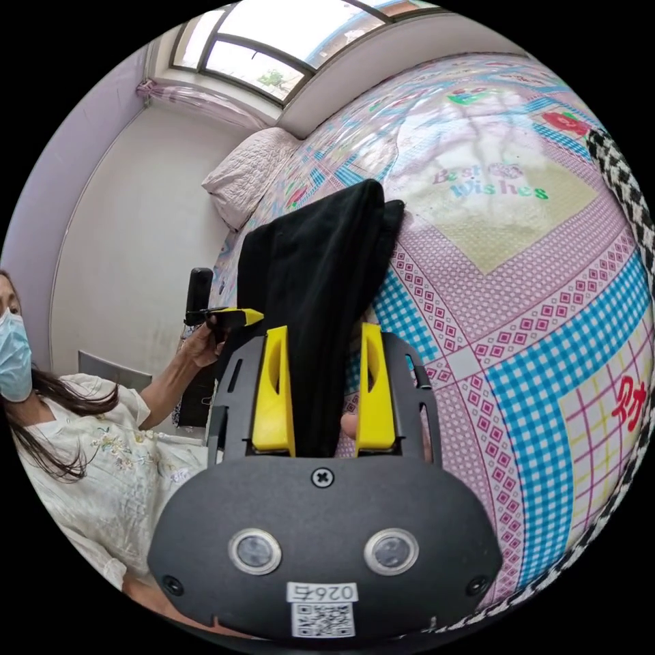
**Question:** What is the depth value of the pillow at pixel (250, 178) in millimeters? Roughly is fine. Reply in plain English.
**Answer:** About 1298 millimetres from the camera.

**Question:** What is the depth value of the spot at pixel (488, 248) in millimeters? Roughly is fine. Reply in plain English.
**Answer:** About 185 millimetres from the camera.

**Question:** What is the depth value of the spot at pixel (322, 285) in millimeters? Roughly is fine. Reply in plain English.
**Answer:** About 267 millimetres from the camera.

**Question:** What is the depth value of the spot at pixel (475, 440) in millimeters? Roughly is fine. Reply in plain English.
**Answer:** About 151 millimetres from the camera.

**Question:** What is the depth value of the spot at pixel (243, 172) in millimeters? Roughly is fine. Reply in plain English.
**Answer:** About 1249 millimetres from the camera.

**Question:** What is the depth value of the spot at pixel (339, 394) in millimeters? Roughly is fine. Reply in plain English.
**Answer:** About 270 millimetres from the camera.

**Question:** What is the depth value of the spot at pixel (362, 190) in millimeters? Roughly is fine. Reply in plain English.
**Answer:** Around 278 millimetres.

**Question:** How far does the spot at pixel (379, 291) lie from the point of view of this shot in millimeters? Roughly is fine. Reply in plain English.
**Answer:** I'd estimate 302 millimetres.

